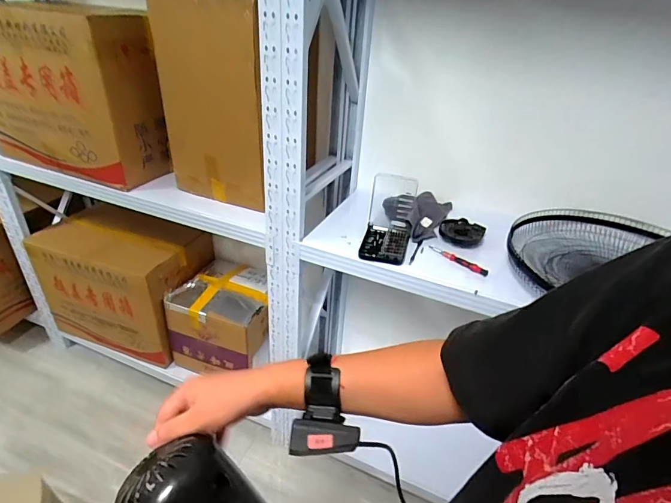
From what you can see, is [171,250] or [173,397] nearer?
[173,397]

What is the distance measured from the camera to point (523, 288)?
2.924 feet

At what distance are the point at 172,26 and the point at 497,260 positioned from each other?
0.983 m

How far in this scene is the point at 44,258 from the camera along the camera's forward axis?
61.19 inches

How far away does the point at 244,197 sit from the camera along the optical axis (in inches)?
45.37

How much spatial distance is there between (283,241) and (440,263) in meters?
0.400

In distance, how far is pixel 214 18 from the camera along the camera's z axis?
3.125 feet

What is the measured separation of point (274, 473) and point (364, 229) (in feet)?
3.212

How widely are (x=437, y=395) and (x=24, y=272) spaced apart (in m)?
1.880

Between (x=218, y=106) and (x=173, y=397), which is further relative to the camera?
(x=218, y=106)

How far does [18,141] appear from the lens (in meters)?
1.298

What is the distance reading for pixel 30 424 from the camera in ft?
5.182

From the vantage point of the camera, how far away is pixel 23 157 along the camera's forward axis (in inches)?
53.61

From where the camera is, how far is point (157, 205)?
1169mm

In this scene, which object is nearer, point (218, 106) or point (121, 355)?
point (218, 106)

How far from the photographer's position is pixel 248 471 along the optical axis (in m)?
1.441

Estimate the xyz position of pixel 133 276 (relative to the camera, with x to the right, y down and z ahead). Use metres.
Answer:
(-0.721, 0.089, 1.458)

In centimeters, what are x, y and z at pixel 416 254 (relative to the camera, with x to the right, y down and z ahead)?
(20.2, 0.8, 102.6)

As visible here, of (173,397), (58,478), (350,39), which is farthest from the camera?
(58,478)

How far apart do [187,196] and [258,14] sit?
602mm

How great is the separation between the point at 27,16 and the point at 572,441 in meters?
1.439

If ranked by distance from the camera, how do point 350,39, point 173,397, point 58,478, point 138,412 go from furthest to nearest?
point 138,412
point 58,478
point 350,39
point 173,397

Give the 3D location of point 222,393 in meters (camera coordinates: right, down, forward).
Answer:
(-0.115, 0.144, 0.415)
